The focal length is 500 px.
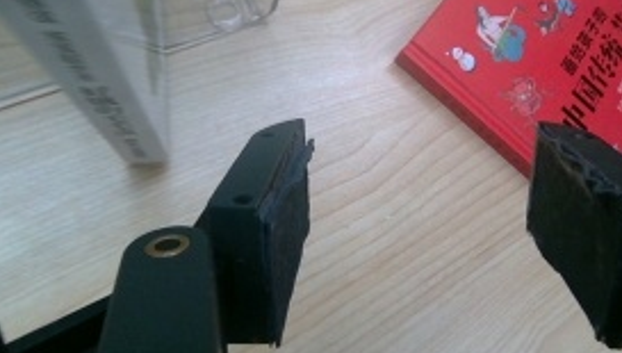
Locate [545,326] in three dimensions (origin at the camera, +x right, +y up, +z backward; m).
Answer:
(0.110, -0.071, -0.223)

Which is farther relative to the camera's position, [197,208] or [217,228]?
[197,208]

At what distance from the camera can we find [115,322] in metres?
0.060

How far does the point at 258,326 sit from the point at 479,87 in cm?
18.6

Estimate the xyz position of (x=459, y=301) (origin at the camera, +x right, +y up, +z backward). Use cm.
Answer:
(6.6, -5.6, -21.6)

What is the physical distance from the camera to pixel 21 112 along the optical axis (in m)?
0.192

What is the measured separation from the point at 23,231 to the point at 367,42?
0.519ft

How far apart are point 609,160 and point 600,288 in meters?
0.023

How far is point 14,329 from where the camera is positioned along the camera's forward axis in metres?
0.178

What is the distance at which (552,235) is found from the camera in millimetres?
90

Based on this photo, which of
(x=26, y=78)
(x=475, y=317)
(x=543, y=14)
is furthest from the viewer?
(x=543, y=14)

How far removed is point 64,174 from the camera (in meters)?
0.191

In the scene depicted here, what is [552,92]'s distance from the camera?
239 millimetres

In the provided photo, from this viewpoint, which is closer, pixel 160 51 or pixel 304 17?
pixel 160 51

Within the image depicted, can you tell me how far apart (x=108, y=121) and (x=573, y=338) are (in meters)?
0.218

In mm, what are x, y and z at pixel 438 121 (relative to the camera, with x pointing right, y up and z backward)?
(62, 26, -233)

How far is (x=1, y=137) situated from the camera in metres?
0.189

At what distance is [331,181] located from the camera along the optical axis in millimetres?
214

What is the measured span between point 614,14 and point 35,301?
1.021 ft

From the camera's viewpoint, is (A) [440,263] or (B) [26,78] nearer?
(B) [26,78]

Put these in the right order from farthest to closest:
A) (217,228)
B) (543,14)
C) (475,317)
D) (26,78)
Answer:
(543,14)
(475,317)
(26,78)
(217,228)

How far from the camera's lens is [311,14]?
229 millimetres

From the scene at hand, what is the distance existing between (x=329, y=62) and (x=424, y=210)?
3.17 inches
